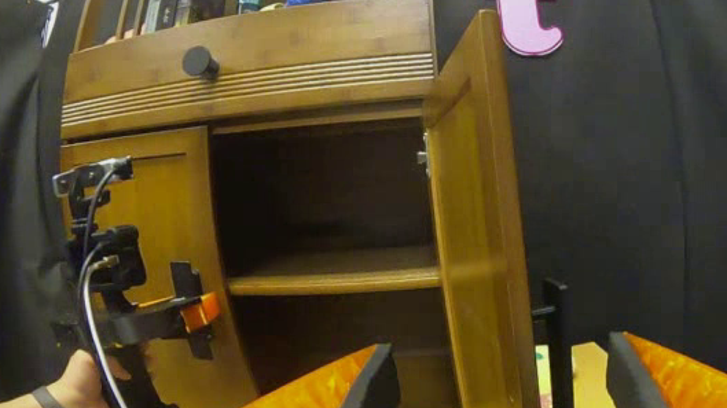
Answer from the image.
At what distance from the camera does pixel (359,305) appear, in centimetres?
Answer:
Around 92.4 centimetres.
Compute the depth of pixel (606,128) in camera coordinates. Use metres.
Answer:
Around 1.098 metres.
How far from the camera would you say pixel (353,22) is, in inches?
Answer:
Around 21.9 inches.
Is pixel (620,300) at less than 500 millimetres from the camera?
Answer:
Nope.
